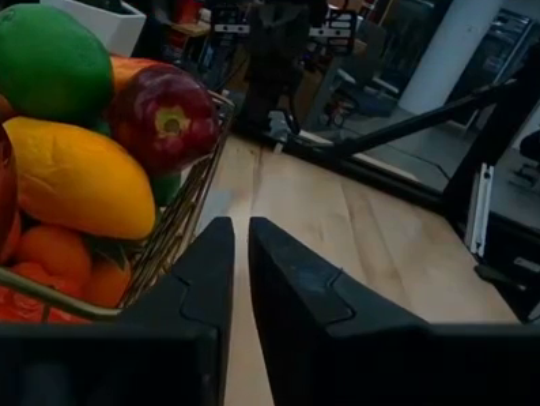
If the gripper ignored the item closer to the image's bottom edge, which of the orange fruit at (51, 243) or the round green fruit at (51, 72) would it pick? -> The round green fruit
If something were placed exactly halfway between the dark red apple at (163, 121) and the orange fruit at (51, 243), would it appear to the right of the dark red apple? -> No
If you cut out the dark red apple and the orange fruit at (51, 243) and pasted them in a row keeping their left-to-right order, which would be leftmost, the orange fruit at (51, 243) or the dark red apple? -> The orange fruit
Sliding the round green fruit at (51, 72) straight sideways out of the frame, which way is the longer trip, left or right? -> Right
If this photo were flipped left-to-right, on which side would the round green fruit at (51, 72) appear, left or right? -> Right
